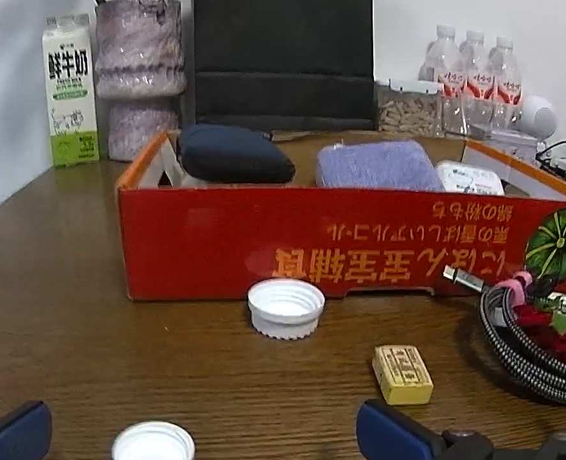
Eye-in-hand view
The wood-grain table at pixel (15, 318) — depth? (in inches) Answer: about 10.3 inches
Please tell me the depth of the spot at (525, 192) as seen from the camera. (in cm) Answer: about 39.9 centimeters
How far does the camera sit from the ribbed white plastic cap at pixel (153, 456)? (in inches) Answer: about 6.2 inches
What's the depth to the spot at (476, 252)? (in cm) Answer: about 29.7 centimeters
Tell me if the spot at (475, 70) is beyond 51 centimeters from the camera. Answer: yes
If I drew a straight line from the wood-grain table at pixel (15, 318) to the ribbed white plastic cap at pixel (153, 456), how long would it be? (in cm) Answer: about 16.0 centimeters
